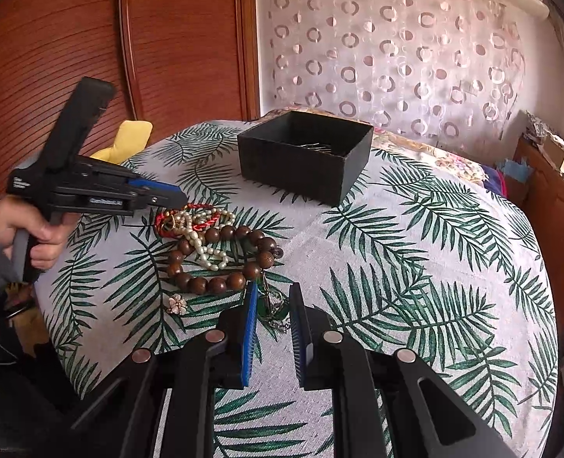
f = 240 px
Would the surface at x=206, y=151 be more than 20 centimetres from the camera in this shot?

Yes.

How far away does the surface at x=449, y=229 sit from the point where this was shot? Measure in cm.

21.6 centimetres.

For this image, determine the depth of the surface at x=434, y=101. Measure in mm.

1444 millimetres.

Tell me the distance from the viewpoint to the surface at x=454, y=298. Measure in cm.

15.4 centimetres.

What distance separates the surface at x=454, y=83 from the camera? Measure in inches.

49.4 inches.

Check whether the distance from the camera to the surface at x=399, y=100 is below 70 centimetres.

No.

